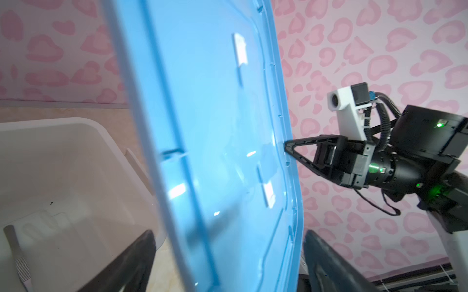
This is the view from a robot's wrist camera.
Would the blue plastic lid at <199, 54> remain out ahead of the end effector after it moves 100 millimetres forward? No.
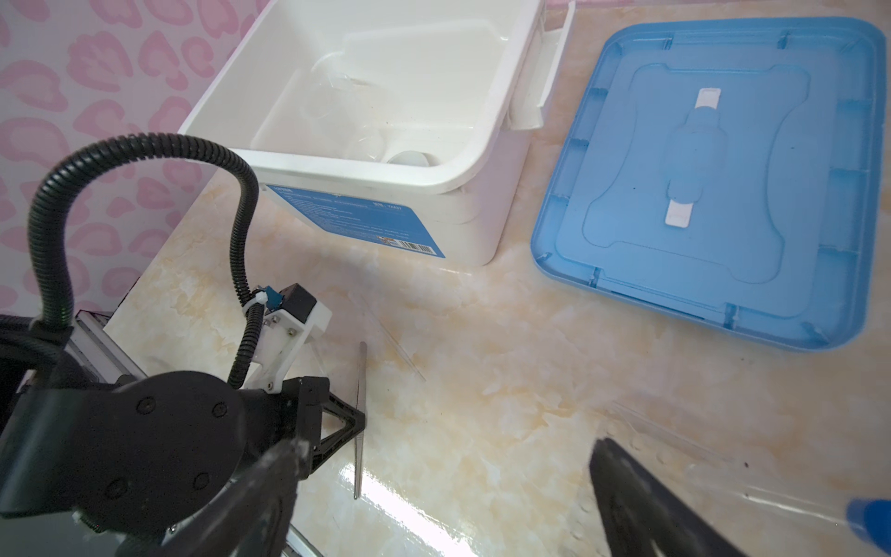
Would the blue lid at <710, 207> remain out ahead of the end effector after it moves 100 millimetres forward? Yes.
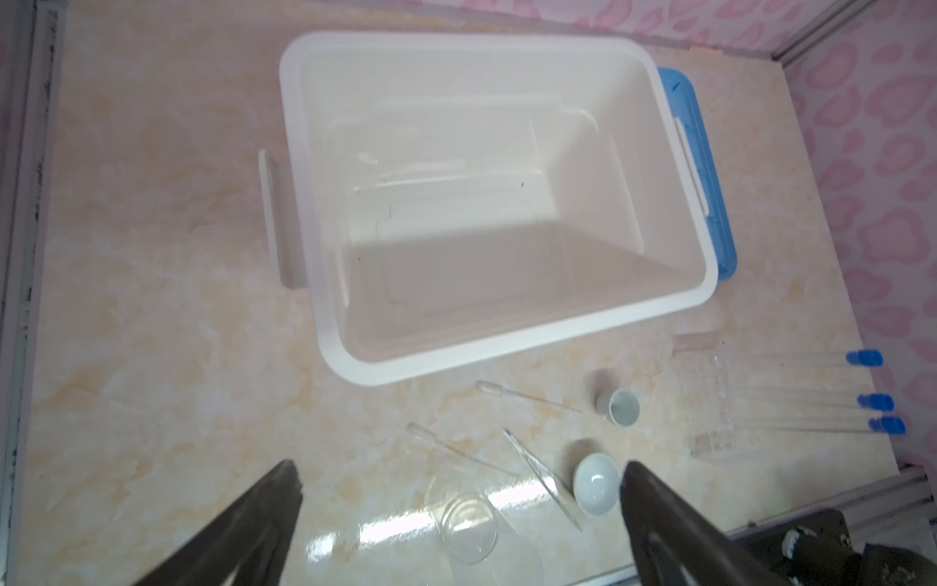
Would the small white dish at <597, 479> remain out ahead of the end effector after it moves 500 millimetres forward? No.
